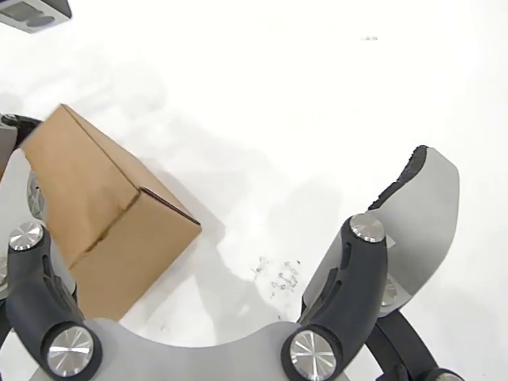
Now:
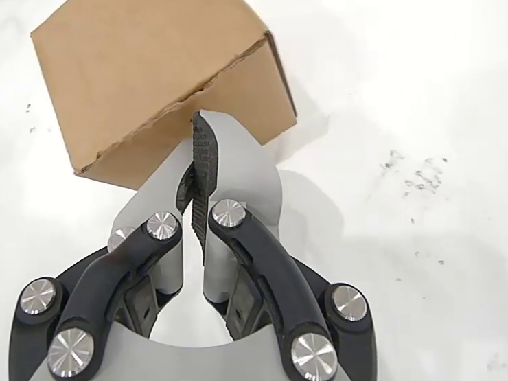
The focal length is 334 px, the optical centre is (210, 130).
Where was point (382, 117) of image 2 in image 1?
[253, 228]
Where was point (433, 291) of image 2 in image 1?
hidden
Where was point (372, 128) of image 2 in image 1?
[246, 238]
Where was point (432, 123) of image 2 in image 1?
[288, 230]
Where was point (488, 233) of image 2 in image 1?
hidden
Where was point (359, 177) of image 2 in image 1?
[238, 282]
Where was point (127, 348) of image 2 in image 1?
on the gripper
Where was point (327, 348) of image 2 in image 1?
on the gripper
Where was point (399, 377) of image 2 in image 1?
out of view
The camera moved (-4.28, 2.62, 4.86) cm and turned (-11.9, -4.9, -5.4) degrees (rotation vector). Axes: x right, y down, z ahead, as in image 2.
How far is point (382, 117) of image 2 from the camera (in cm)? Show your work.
Same point in image 1: (253, 228)
Lens distortion: too large to triangulate
Depth by eye ≈ 15.6 cm
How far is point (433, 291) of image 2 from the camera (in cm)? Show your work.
Same point in image 1: hidden, so can't triangulate
Depth by eye ≈ 12.9 cm
